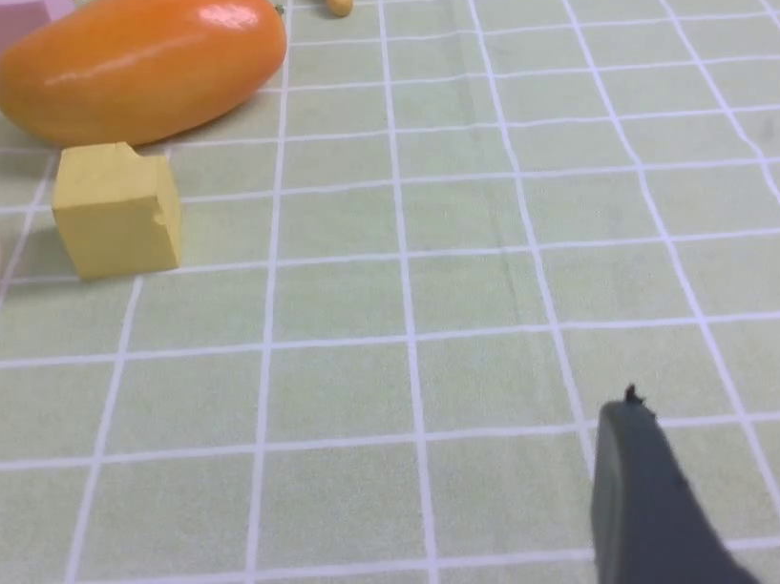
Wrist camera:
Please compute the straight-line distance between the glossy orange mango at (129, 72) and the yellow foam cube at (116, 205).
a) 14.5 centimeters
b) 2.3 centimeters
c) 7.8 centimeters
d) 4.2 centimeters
c
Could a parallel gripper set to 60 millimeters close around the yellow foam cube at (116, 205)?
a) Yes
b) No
a
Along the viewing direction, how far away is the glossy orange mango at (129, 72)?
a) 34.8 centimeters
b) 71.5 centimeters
a
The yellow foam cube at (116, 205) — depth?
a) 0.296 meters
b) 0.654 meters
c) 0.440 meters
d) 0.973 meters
a
